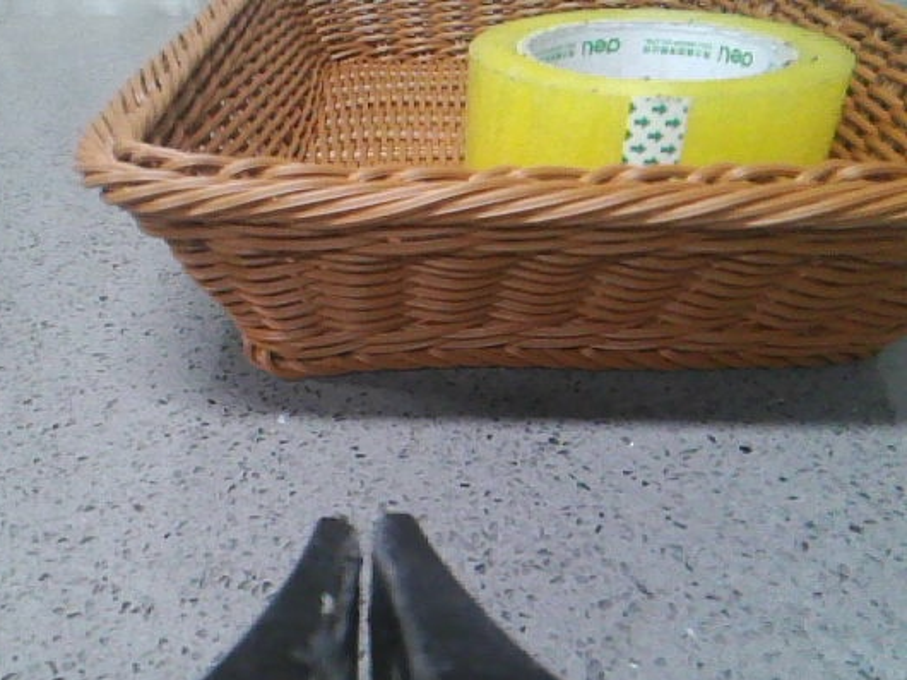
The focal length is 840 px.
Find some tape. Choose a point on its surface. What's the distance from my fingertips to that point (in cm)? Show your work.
Where the fingertips would meet: at (357, 617), depth ≈ 11.6 cm
Tape: at (659, 89), depth ≈ 21.9 cm
Forward = object depth - fingertip depth = 21.9 - 11.6 = 10.3 cm
Right of the fingertips ≈ 7.7 cm
Down from the fingertips ≈ -10.7 cm
Straight-line distance = √(forward² + right² + down²) = √(10.3² + 7.7² + (-10.7)²) = 16.7 cm
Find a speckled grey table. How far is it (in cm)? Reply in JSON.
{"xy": [2, 430], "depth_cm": 21.7}
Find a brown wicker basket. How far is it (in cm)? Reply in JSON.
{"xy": [327, 190], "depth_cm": 17.0}
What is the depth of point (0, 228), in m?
0.319
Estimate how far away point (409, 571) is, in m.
0.093
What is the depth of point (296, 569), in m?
0.094
